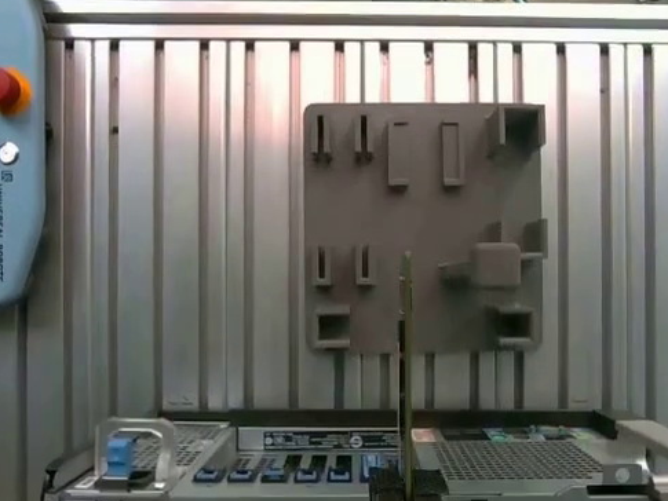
Q: Estimate depth: point x=499, y=171. (in centimetres) Answer in JSON.
A: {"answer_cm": 47.4}
Q: From where this photo was taken, how far away is point x=48, y=114? (in centimetres) Answer in JSON.
A: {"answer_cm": 49.9}
Q: how far away is point x=378, y=86 from the camera in this shot
(in centimetres) Answer in JSON.
A: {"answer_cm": 49.2}
Q: How far apart, point to point, are point x=172, y=249 and point x=499, y=171? (in centimetres) Answer in JSON.
A: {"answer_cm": 29.3}
Q: the depth at point x=645, y=355? (in centimetres) Answer in JSON.
A: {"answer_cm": 46.3}
Q: Distance from point x=579, y=284 to point x=645, y=355? (in centimetres) Answer in JSON.
A: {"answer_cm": 8.8}
